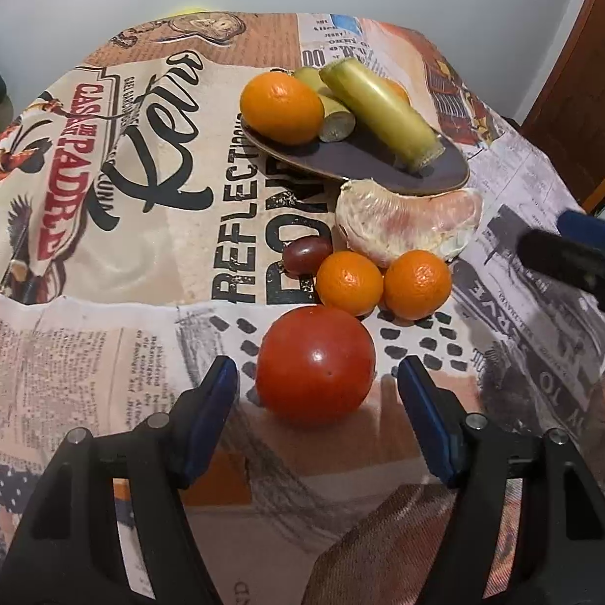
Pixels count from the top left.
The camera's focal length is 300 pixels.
the on-screen vertical direction for getting the dark fruit at (303, 256) to the dark plate at (360, 155) is up
Against the dark fruit at (303, 256), in depth from the camera, the dark plate at (360, 155) is farther.
The dark fruit at (303, 256) is the target; the vertical direction the red tomato at (316, 357) needs to travel in the image is up.
Which way the dark fruit at (303, 256) moves to reach the printed newspaper-style cloth at (125, 187), left or right in the image: left.
from the camera's view, the dark plate at (360, 155) is, relative to the printed newspaper-style cloth at (125, 187), on the right.
Against the dark plate at (360, 155), in depth from the camera, the red tomato at (316, 357) is closer.
